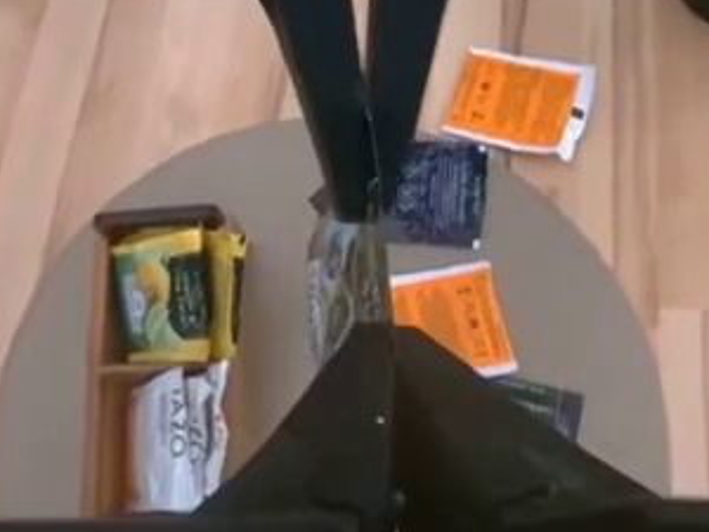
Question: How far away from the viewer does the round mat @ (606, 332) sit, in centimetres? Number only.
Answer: 43.5

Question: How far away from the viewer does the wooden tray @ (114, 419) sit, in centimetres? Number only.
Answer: 40.4

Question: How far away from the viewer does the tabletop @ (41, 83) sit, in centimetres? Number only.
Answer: 51.1

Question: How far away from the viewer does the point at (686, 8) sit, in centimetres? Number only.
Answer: 49.1

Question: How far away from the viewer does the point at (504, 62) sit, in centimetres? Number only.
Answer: 48.6

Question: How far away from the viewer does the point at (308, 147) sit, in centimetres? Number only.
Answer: 47.9

